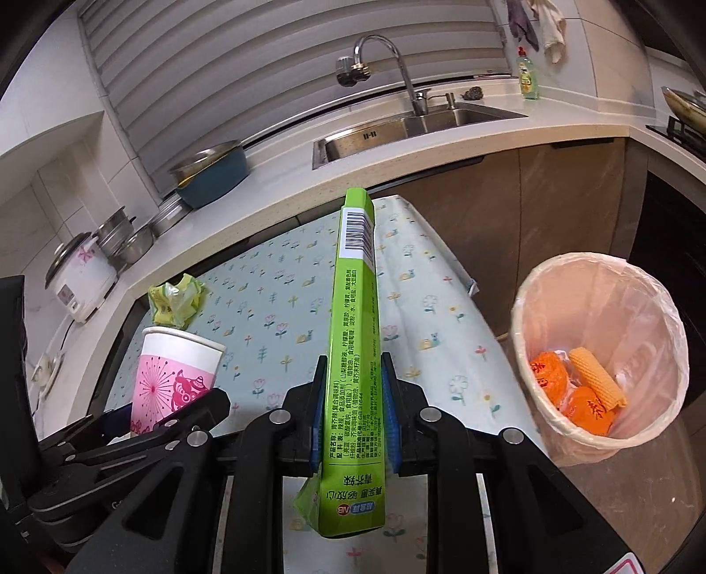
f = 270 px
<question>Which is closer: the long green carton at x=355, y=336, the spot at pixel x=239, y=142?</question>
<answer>the long green carton at x=355, y=336</answer>
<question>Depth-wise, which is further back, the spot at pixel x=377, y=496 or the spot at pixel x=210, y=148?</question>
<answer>the spot at pixel x=210, y=148</answer>
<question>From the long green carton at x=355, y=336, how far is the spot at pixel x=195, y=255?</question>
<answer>549mm</answer>
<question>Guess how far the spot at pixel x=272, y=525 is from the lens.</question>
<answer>40mm</answer>
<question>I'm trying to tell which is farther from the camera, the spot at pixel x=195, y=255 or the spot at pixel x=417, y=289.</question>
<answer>the spot at pixel x=195, y=255</answer>
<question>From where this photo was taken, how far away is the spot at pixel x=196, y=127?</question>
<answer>794mm</answer>
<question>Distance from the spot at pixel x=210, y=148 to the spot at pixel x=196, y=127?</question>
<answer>172mm</answer>
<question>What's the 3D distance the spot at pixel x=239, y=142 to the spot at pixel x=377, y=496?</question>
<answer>975mm</answer>
